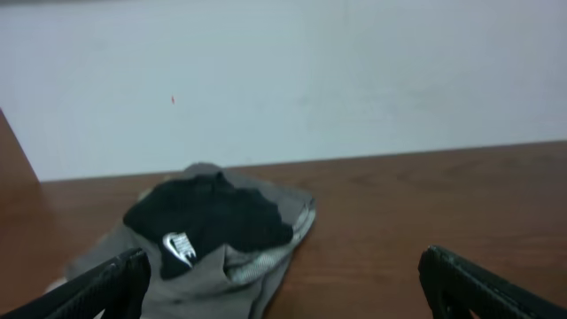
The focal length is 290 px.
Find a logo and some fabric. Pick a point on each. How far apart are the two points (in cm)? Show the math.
Logo: at (175, 240), depth ≈ 31.1 cm
Fabric: at (198, 213), depth ≈ 35.2 cm
Difference across the image ≈ 2.4 cm
Depth difference = 35.2 - 31.1 = 4.1 cm
Total distance = √(difference across the image² + depth difference²) = √(2.4² + 4.1²) = 4.8 cm
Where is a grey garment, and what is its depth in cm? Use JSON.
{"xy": [227, 288], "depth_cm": 27.7}
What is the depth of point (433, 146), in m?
0.681
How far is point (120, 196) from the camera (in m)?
0.599
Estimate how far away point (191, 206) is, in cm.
37.2
